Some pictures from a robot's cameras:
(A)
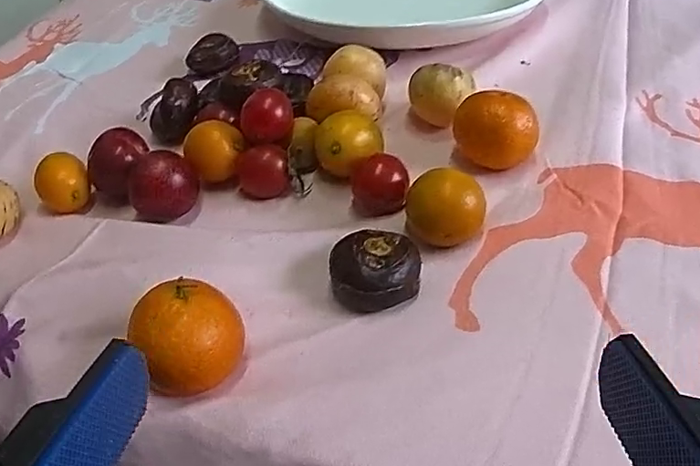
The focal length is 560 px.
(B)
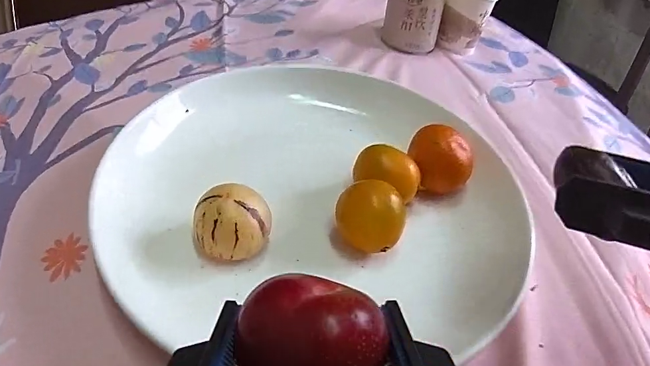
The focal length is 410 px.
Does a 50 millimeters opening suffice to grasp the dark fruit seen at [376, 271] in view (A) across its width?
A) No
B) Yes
B
